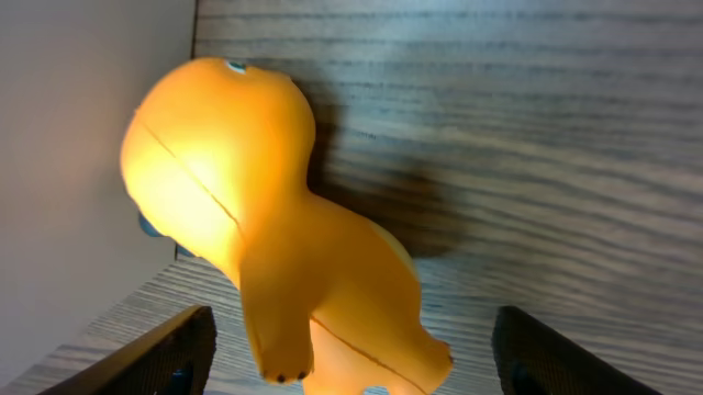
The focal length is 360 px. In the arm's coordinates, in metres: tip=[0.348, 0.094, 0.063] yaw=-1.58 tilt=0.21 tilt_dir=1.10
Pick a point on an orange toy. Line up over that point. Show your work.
Orange toy: at (315, 264)
Spot straight below the gripper: (358, 288)
Gap right in the picture ~ -0.013 m
Gap up in the picture ~ 0.008 m
Picture right, in the arm's axes = (cos(yaw), sin(yaw)) = (cos(-1.58), sin(-1.58)) = (-0.009, -1.000)
Picture up, in the arm's axes = (-sin(yaw), cos(yaw)) = (1.000, -0.009)
Move = gap right * picture right + gap up * picture up = -0.013 * (-0.009, -1.000) + 0.008 * (1.000, -0.009) = (0.008, 0.013) m
New position = tip + move = (0.348, 0.094) + (0.008, 0.013) = (0.356, 0.107) m
Length of the move = sqrt(0.008**2 + 0.013**2) = 0.015 m
Already lined up (within 0.02 m)? 0.015 < 0.02, so yes
